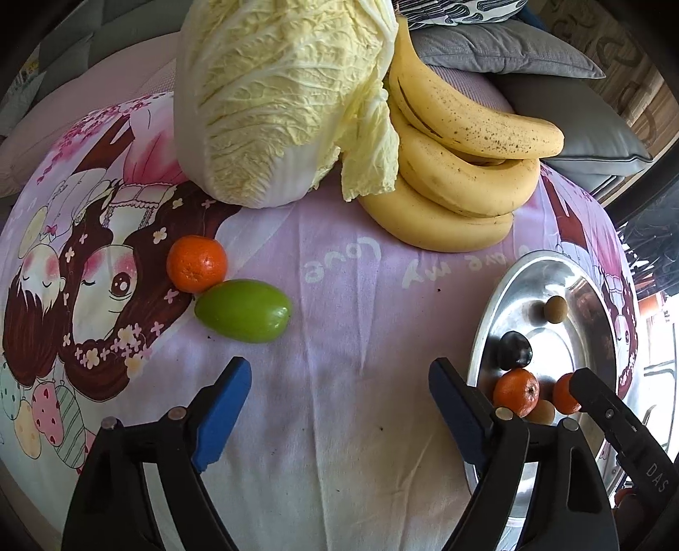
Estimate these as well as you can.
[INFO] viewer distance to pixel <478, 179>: 14 cm.
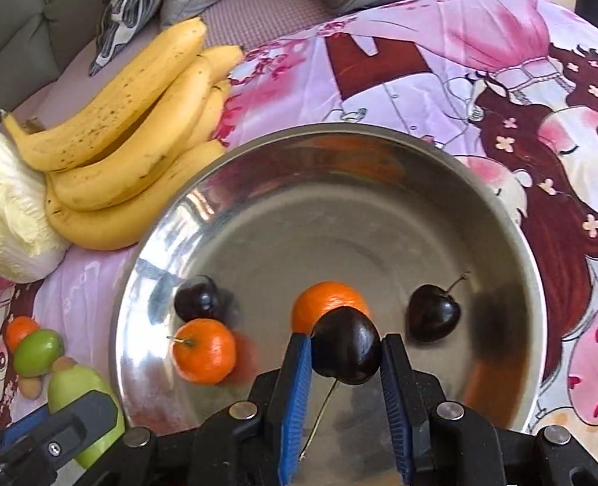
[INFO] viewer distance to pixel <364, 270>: 20 cm.
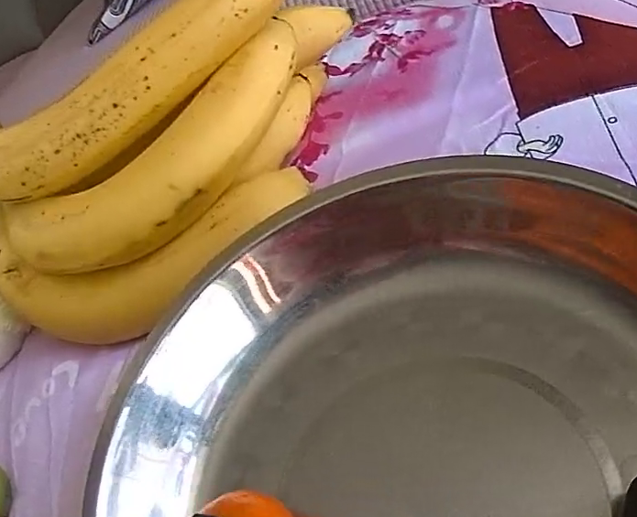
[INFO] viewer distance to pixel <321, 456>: 18 cm.
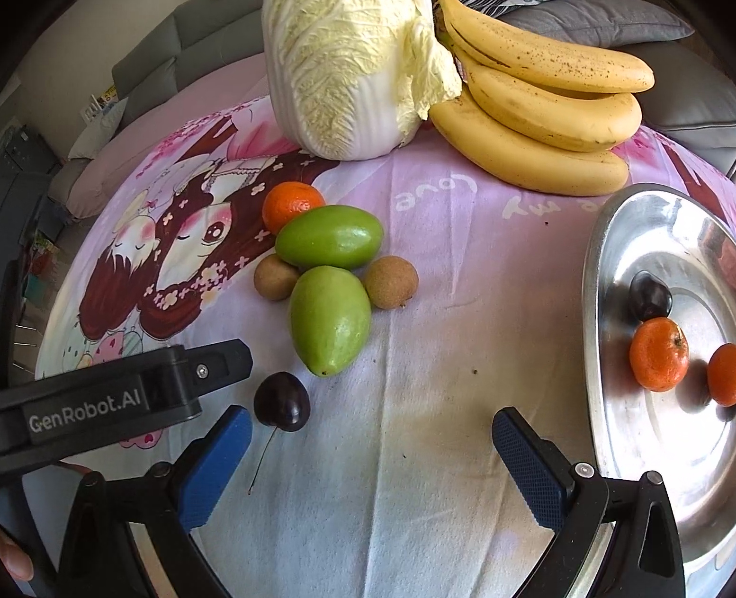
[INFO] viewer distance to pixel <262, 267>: 15 cm.
